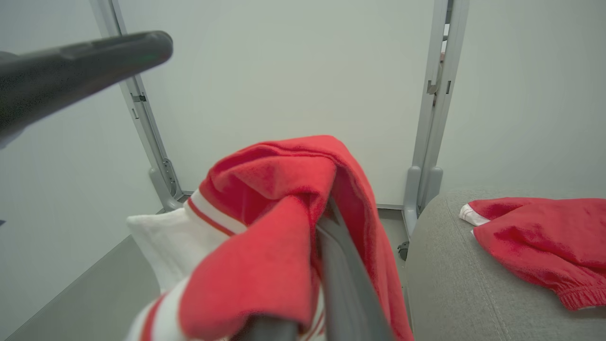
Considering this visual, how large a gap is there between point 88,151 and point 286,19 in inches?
26.64

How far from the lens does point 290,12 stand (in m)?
0.644

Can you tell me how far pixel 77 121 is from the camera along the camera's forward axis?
61.0cm

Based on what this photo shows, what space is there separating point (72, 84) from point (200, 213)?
0.258 ft

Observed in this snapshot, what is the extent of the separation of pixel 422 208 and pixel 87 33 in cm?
114.0

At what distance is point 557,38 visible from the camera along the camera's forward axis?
53.3 cm

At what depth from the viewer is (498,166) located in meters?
0.697

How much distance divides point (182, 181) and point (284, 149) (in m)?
1.044

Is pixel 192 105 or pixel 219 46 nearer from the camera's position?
pixel 219 46

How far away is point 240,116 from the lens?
2.683 ft

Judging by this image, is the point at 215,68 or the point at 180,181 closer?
the point at 215,68

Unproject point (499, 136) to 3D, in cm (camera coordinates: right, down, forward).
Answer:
(57.3, -9.2, 66.1)

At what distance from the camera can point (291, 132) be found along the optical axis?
799 mm

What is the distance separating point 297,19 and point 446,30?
398 mm

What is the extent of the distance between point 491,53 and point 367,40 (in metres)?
0.319

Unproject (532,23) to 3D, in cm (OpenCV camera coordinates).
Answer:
(56.2, -35.3, 53.5)

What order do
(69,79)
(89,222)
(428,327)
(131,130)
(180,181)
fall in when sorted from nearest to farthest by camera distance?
(69,79), (428,327), (89,222), (131,130), (180,181)

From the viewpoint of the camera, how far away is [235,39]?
2.314 ft

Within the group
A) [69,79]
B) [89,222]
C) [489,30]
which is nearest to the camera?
[69,79]

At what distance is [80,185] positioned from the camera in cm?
62.7

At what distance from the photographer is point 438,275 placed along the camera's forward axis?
1.126ft

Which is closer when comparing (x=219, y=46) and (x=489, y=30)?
(x=489, y=30)

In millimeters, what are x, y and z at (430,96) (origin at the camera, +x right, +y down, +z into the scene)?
(368, -208, 666)
